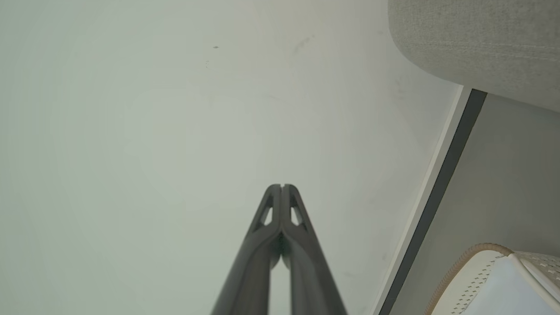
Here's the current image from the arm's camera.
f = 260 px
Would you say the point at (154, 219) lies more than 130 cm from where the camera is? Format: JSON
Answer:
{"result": false}
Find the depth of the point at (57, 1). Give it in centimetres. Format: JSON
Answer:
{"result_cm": 46}
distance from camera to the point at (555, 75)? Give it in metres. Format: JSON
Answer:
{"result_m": 0.16}
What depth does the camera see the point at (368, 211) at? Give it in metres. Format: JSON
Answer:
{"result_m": 0.68}
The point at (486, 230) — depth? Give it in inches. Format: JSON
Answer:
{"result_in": 21}
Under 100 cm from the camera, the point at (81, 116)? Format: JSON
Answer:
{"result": true}
